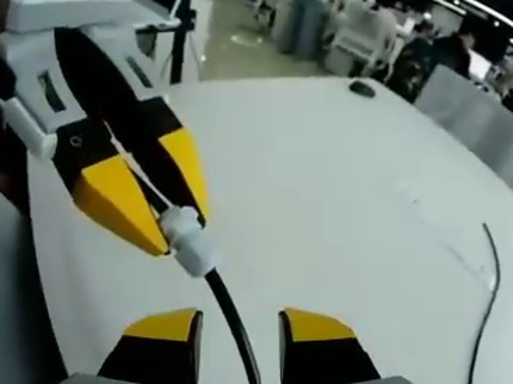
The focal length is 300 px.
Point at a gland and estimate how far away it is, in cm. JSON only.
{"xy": [185, 234], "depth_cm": 11.8}
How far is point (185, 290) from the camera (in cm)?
28.8
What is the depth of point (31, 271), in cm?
27.3
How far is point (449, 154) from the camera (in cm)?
71.8
